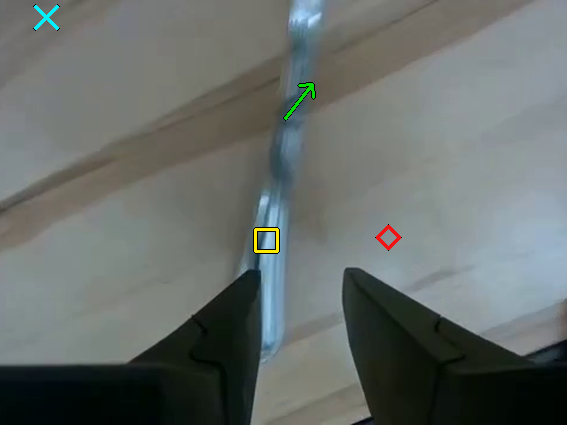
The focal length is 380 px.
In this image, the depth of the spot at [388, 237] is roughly 4.9 inches.
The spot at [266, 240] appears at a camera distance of 4.6 inches.
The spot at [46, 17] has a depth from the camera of 3.4 inches.
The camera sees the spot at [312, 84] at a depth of 3.9 inches.
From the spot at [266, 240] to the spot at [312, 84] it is 1.9 inches.
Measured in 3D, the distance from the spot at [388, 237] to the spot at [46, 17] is 4.3 inches.
